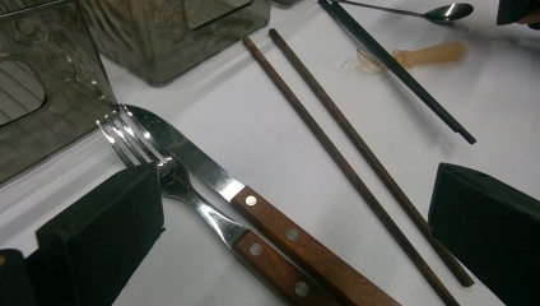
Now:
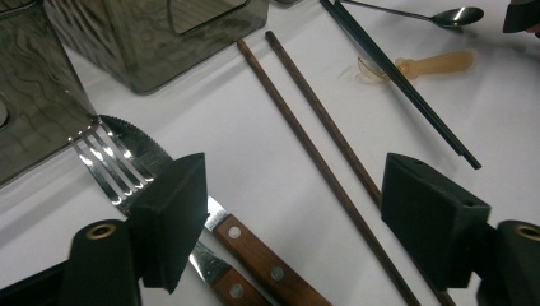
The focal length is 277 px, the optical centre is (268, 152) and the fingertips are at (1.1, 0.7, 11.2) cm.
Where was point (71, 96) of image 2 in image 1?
[97, 86]
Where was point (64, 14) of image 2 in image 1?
[86, 15]
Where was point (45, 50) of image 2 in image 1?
[76, 42]
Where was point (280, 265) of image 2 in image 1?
[295, 228]
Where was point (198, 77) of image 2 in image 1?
[208, 70]
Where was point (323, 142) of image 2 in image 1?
[328, 124]
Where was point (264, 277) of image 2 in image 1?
[280, 237]
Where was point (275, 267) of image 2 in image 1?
[290, 229]
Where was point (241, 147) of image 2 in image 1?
[251, 130]
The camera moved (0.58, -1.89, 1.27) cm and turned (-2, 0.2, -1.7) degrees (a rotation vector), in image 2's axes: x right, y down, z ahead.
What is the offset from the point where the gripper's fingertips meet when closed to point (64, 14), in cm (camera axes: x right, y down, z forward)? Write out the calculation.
Match in image 1: (86, 15)
Lens distortion: small
Corrected for the turn = (86, 15) rotated by (2, -0.2, 1.7) degrees = (86, -3)
Parallax in x = 86 - 64 = 22 px
Pixels from centre = 86 - 268 = -182 px
Depth = (focal length * move right - pixels from centre * move ahead) / parallax = (277 * 0.58 - (-182) * 1.27) / 22 = (160.66 - (-231.14)) / 22 = 391.8 / 22 = 17.8 cm
Right of the camera ≈ -13.3 cm
Down from the camera ≈ -9.0 cm
Offset = (right, down, depth) - fingertips = (-13.3, -9.0, 17.8) - (1.1, 0.7, 11.2) = (-14.4, -9.7, 6.6) cm
Between the fingers? no
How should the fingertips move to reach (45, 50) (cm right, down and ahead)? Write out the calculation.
Match in image 1: (76, 42)
Lens distortion: small
Corrected for the turn = (76, 42) rotated by (2, -0.2, 1.7) degrees = (75, 25)
Parallax in x = 75 - 45 = 30 px
Pixels from centre = 75 - 268 = -193 px
Depth = (focal length * move right - pixels from centre * move ahead) / parallax = (277 * 0.58 - (-193) * 1.27) / 30 = (160.66 - (-245.11)) / 30 = 405.77 / 30 = 13.5 cm
Right of the camera = (x - centre x) * depth / focal length = (45 - 268) * 13.5 / 277 = -10.9 cm
Down from the camera = (y - centre y) * depth / focal length = (50 - 152) * 13.5 / 277 = -5.0 cm
Offset = (right, down, depth) - fingertips = (-10.9, -5.0, 13.5) - (1.1, 0.7, 11.2) = (-12.0, -5.7, 2.3) cm
Between the fingers? no
